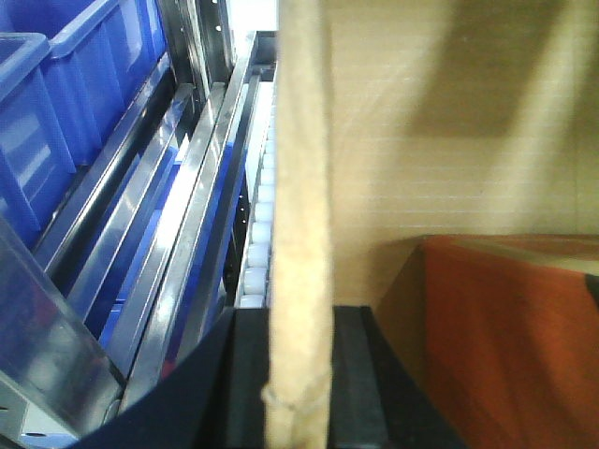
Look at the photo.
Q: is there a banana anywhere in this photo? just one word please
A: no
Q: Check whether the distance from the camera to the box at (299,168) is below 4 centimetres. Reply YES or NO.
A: NO
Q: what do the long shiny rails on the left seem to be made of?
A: shiny metal
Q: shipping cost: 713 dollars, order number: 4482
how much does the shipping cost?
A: the shipping costs 713 dollars.
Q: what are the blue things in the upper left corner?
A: they look like blue plastic bins.
